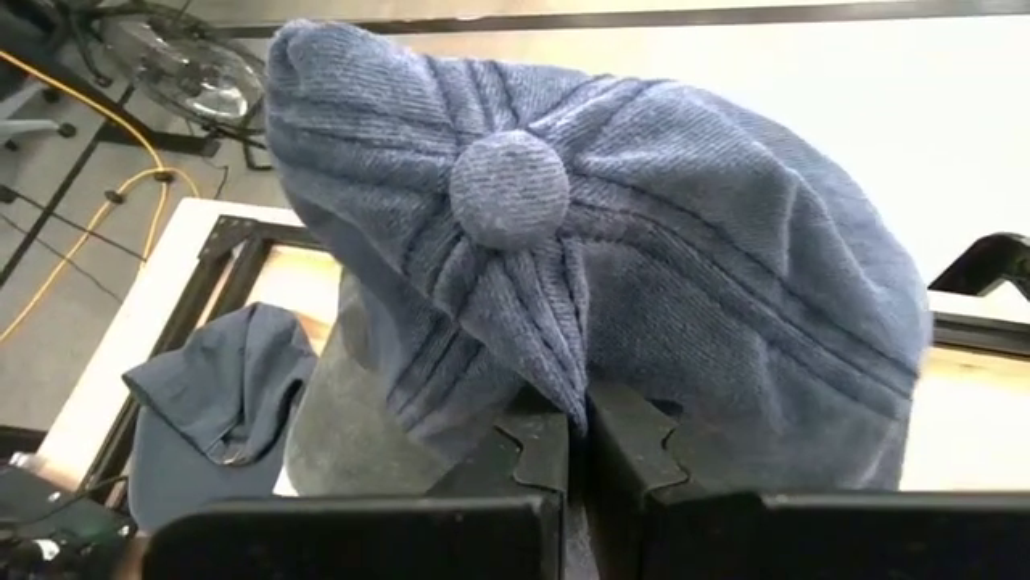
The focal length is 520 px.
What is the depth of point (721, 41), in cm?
158.1
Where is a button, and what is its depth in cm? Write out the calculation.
Location: (509, 179)
Edges: (449, 190), (568, 190)
Apparent size = 568 - 449 = 119 px
Physical size ≈ 2.1 cm
Distance = focal length * physical size / apparent size = 520 * 2.1 / 119 = 9.2 cm
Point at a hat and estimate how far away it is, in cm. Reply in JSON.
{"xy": [216, 389], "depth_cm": 51.1}
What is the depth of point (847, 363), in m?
0.10
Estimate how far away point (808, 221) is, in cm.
9.5
